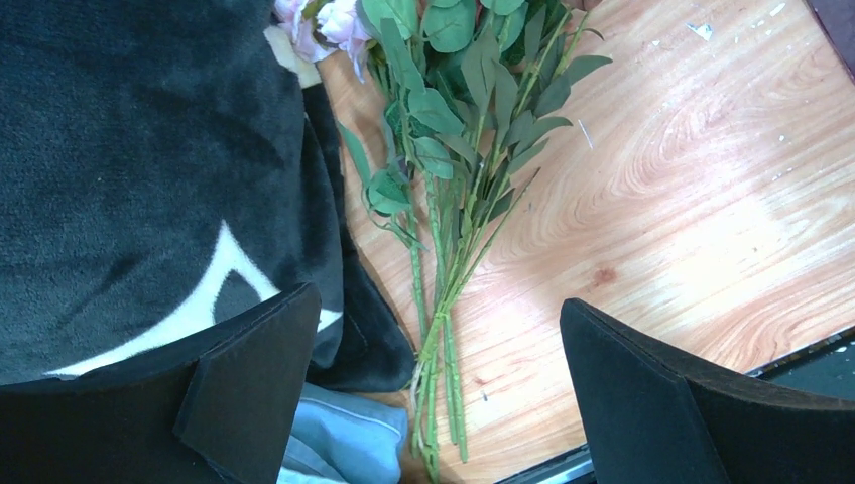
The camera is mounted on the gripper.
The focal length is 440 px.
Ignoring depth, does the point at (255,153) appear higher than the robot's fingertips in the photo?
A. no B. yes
B.
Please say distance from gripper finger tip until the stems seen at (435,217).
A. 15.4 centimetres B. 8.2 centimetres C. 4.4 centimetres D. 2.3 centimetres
A.
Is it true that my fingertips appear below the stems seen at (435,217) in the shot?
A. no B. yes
B.
